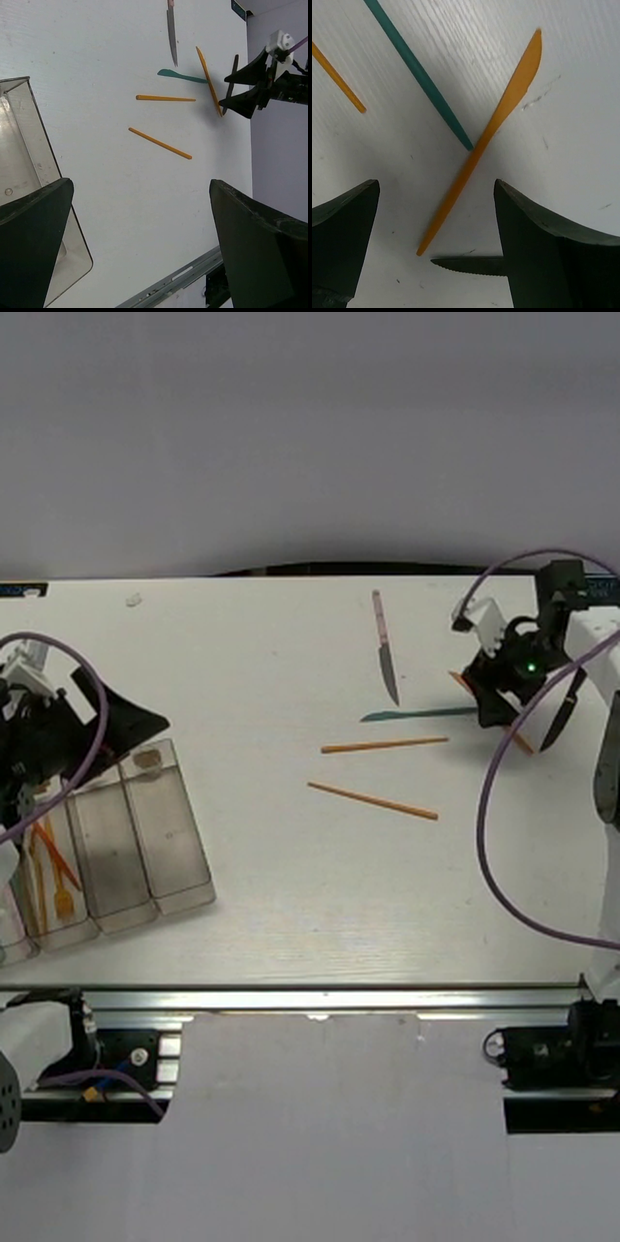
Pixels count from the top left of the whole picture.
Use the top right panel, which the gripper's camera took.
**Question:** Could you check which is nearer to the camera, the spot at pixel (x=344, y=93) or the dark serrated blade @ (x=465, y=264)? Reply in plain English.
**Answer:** Between the spot at pixel (x=344, y=93) and the dark serrated blade @ (x=465, y=264), the one closer to the camera is the spot at pixel (x=344, y=93).

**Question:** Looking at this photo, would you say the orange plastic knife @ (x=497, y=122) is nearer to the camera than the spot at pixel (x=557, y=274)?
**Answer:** No

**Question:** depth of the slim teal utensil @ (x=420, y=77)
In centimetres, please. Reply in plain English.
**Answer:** The range from the camera to the slim teal utensil @ (x=420, y=77) is 16.6 cm.

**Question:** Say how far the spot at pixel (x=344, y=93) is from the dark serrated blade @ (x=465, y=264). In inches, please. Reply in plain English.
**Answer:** The real-world distance between the spot at pixel (x=344, y=93) and the dark serrated blade @ (x=465, y=264) is approximately 6.6 in.

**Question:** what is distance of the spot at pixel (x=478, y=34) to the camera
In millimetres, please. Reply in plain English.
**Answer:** The distance from the camera to the spot at pixel (x=478, y=34) is 161 mm.

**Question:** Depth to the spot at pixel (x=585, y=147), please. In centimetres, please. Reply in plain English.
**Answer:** The estimated depth of the spot at pixel (x=585, y=147) from the camera is 18.9 cm.

